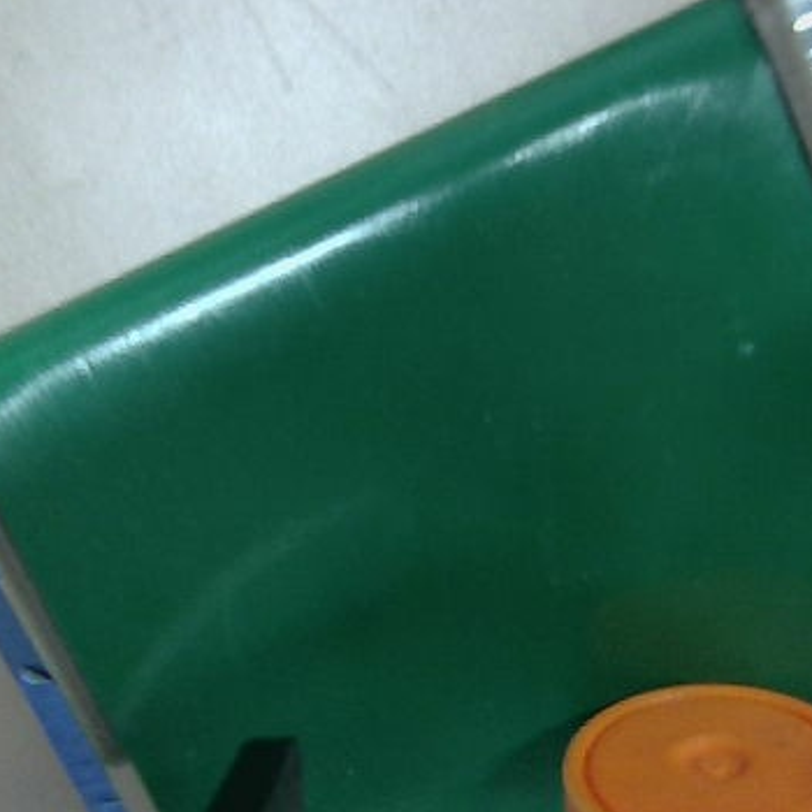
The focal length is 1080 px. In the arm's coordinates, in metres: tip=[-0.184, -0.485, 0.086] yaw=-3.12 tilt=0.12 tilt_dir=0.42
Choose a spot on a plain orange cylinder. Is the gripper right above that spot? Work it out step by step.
Plain orange cylinder: pixel (720, 796)
Spot straight below the gripper: (623, 728)
Gap right in the picture: about 0.014 m
Gap up in the picture: about -0.004 m
Picture right, in the arm's axes = (cos(yaw), sin(yaw)) = (cos(-3.12), sin(-3.12)) = (-1.000, -0.022)
Picture up, in the arm's axes = (-sin(yaw), cos(yaw)) = (0.022, -1.000)
Move = gap right * picture right + gap up * picture up = 0.014 * (-1.000, -0.022) + (-0.004) * (0.022, -1.000) = (-0.014, 0.004) m
Target = tip + move = (-0.184, -0.485) + (-0.014, 0.004) = (-0.198, -0.481) m
Distance to move = sqrt((-0.014)^2 + 0.004^2) = 0.015 m
Lined up (within 0.02 m)? 0.015 < 0.02, so yes
